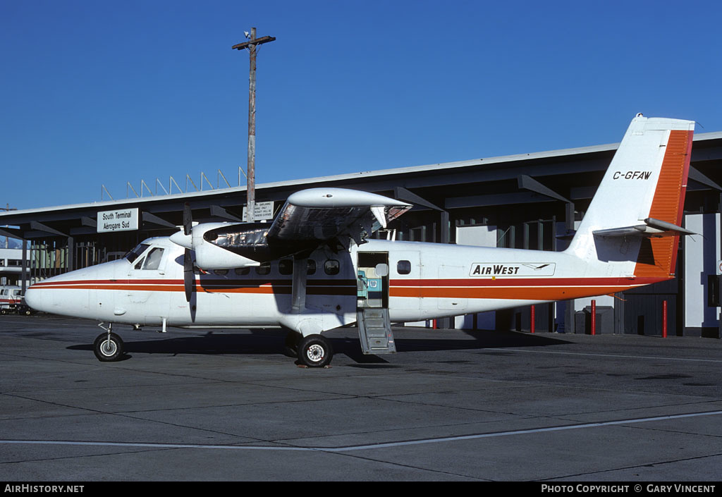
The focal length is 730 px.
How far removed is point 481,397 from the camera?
12.0 metres

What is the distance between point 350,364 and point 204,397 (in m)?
6.48

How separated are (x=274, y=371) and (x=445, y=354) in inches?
241

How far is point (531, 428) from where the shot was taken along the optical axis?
9078 mm

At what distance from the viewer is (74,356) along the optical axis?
763 inches

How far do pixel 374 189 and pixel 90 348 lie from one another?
19.1 metres

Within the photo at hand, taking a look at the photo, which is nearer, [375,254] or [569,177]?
[375,254]

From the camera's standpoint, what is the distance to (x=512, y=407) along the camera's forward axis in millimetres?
10836

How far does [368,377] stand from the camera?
14922mm

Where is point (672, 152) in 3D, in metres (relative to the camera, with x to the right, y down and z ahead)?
(7.88, -2.42, 18.47)

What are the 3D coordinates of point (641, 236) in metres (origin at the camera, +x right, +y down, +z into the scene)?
(7.09, -0.30, 18.45)

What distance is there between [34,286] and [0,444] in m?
10.9

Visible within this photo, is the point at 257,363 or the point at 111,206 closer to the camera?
the point at 257,363

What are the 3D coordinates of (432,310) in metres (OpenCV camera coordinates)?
(1.81, 1.57, 18.53)

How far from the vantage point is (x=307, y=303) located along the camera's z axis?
17.9 metres

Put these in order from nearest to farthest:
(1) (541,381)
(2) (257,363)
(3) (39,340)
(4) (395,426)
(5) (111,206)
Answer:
(4) (395,426), (1) (541,381), (2) (257,363), (3) (39,340), (5) (111,206)

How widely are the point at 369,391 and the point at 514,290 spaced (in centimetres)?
705

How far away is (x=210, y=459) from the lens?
718cm

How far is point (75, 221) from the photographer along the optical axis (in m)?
56.5

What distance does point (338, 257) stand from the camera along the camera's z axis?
1795 cm

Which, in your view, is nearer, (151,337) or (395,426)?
(395,426)

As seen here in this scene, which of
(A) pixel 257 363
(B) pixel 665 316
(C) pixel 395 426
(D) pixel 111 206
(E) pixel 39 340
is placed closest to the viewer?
(C) pixel 395 426

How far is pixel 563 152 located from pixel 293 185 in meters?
15.3
